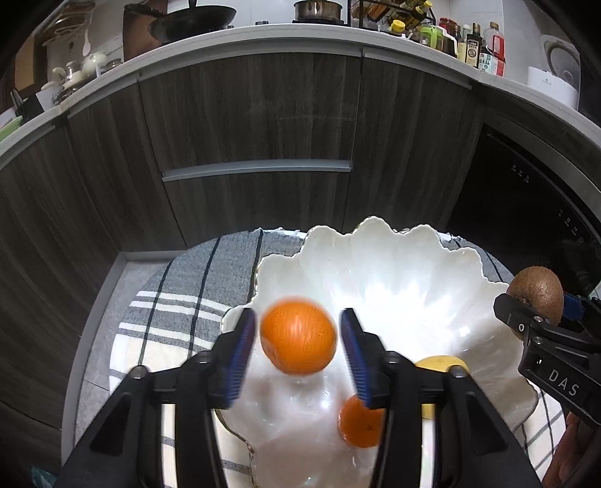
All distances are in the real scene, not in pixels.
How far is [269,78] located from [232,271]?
47.9cm

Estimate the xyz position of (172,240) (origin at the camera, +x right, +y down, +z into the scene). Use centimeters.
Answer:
(-49.0, -5.7, 80.7)

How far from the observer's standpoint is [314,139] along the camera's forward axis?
56.8 cm

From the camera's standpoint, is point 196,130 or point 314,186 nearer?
point 196,130

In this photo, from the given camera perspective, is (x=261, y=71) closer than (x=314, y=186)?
Yes

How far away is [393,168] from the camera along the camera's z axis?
0.624 metres

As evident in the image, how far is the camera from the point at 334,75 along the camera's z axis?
432 millimetres

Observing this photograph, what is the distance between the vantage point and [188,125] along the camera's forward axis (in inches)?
19.94

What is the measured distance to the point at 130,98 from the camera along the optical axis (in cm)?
40.1

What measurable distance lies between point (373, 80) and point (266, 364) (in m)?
0.630

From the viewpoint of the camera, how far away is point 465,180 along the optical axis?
58.5 centimetres

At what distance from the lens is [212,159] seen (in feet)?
1.949

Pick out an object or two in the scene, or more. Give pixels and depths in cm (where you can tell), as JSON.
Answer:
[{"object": "yellow fruit", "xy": [439, 363], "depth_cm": 13.9}, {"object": "blurred orange", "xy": [298, 335], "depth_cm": 10.0}, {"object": "wok", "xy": [192, 20]}, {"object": "white scalloped bowl", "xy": [393, 263], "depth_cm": 23.6}]

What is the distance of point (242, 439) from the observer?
0.348ft

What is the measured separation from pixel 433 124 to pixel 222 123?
23.39 inches

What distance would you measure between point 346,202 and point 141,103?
27.77 inches

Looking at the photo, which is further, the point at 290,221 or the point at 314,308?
the point at 290,221

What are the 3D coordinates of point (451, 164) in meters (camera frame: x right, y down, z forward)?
(0.506, -0.300, 0.593)
